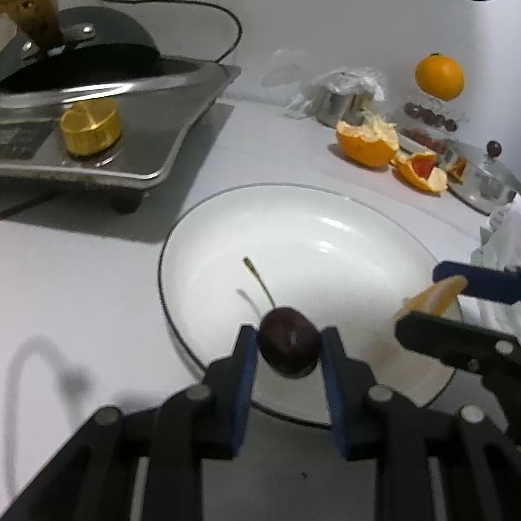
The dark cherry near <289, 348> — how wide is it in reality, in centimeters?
Roughly 2.8 centimeters.
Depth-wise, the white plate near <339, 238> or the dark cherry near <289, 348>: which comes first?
The dark cherry, I think.
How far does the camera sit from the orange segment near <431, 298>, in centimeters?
Looks like 14.2 centimeters.
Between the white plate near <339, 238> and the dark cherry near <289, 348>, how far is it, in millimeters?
That's roughly 141 millimeters.
